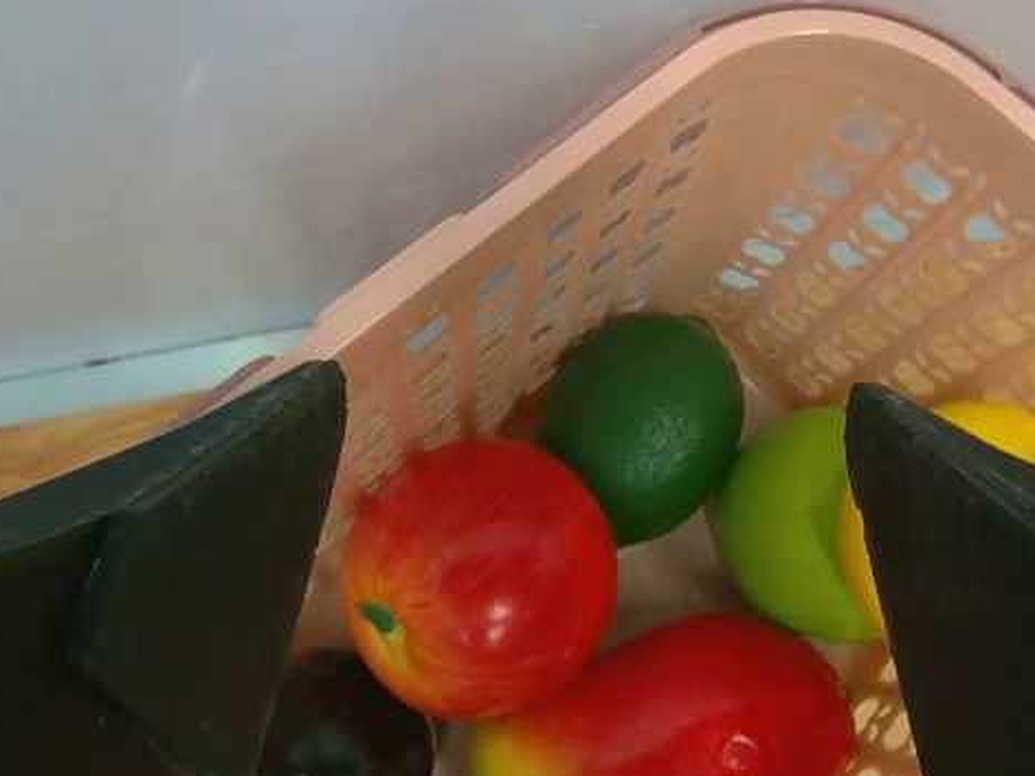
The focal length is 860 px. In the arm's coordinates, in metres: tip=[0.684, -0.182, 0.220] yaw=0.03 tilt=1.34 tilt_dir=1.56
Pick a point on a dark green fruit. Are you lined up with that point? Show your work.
Dark green fruit: at (642, 403)
Going straight down, the gripper lands at: (539, 515)
Gap right in the image ≈ 0.034 m
Gap up in the image ≈ 0.042 m
Image right, in the arm's axes = (cos(yaw), sin(yaw)) = (cos(0.03), sin(0.03)) = (1.000, 0.030)
Image up, in the arm's axes = (-sin(yaw), cos(yaw)) = (-0.030, 1.000)
Move = gap right × image right + gap up × image up = 0.034 × (1.000, 0.030) + 0.042 × (-0.030, 1.000) = (0.033, 0.043) m
Goal = tip + move = (0.684, -0.182) + (0.033, 0.043) = (0.717, -0.139) m
Distance to move = √(0.033² + 0.043²) = 0.054 m
Lined up (within 0.02 m)? 0.054 ≥ 0.02, so no
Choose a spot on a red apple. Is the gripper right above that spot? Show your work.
Red apple: at (482, 550)
Going straight down, the gripper lands at: (539, 515)
Gap right in the image ≈ -0.015 m
Gap up in the image ≈ -0.011 m
Image right, in the arm's axes = (cos(yaw), sin(yaw)) = (cos(0.03), sin(0.03)) = (1.000, 0.030)
Image up, in the arm's axes = (-sin(yaw), cos(yaw)) = (-0.030, 1.000)
Move = gap right × image right + gap up × image up = -0.015 × (1.000, 0.030) + (-0.011) × (-0.030, 1.000) = (-0.015, -0.011) m
Goal = tip + move = (0.684, -0.182) + (-0.015, -0.011) = (0.669, -0.193) m
Distance to move = √((-0.015)² + (-0.011)²) = 0.019 m
Lined up (within 0.02 m)? 0.019 < 0.02, so yes
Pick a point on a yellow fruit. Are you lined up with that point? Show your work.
Yellow fruit: at (1018, 431)
Going straight down, the gripper lands at: (539, 515)
Gap right in the image ≈ 0.136 m
Gap up in the image ≈ 0.024 m
Image right, in the arm's axes = (cos(yaw), sin(yaw)) = (cos(0.03), sin(0.03)) = (1.000, 0.030)
Image up, in the arm's axes = (-sin(yaw), cos(yaw)) = (-0.030, 1.000)
Move = gap right × image right + gap up × image up = 0.136 × (1.000, 0.030) + 0.024 × (-0.030, 1.000) = (0.135, 0.028) m
Goal = tip + move = (0.684, -0.182) + (0.135, 0.028) = (0.819, -0.154) m
Distance to move = √(0.135² + 0.028²) = 0.138 m
Lined up (within 0.02 m)? 0.138 ≥ 0.02, so no
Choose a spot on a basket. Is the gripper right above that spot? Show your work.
Basket: at (818, 176)
Going straight down, the gripper lands at: (539, 515)
Gap right in the image ≈ 0.077 m
Gap up in the image ≈ 0.097 m
Image right, in the arm's axes = (cos(yaw), sin(yaw)) = (cos(0.03), sin(0.03)) = (1.000, 0.030)
Image up, in the arm's axes = (-sin(yaw), cos(yaw)) = (-0.030, 1.000)
Move = gap right × image right + gap up × image up = 0.077 × (1.000, 0.030) + 0.097 × (-0.030, 1.000) = (0.074, 0.099) m
Goal = tip + move = (0.684, -0.182) + (0.074, 0.099) = (0.758, -0.083) m
Distance to move = √(0.074² + 0.099²) = 0.124 m
Lined up (within 0.02 m)? 0.124 ≥ 0.02, so no
